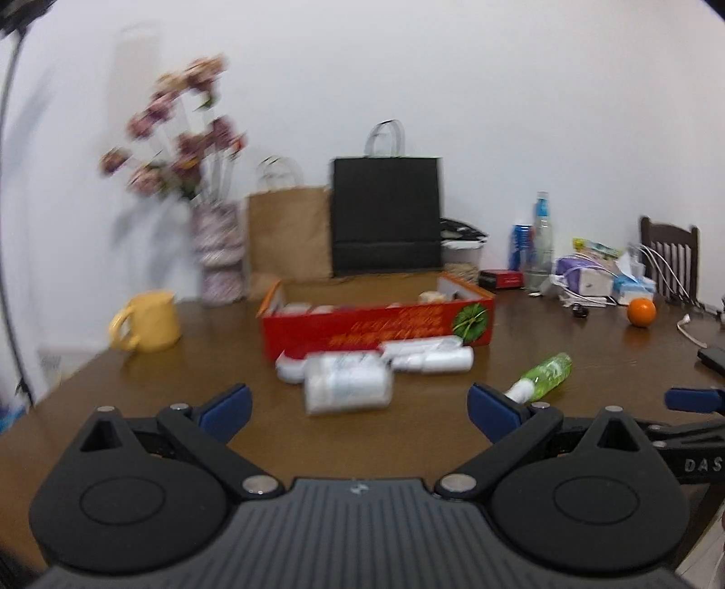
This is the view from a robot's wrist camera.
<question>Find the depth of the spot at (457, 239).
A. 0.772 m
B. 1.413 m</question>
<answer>A</answer>
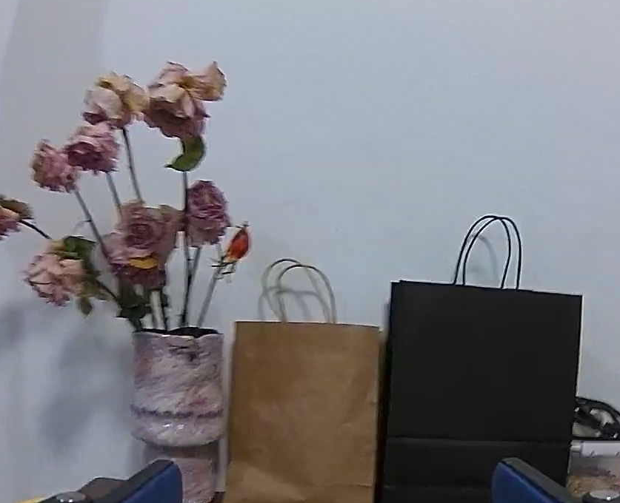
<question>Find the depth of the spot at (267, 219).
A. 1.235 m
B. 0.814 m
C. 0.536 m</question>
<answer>B</answer>
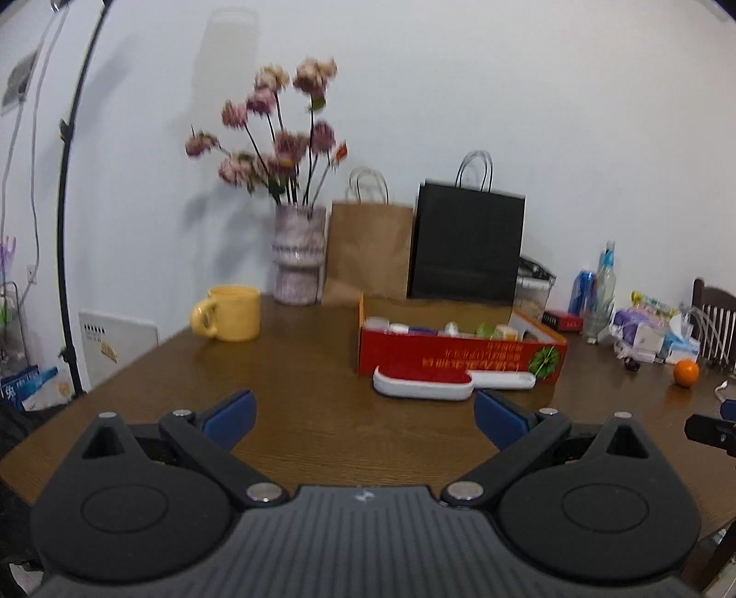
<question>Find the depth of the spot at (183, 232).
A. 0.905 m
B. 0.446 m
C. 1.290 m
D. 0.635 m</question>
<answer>A</answer>
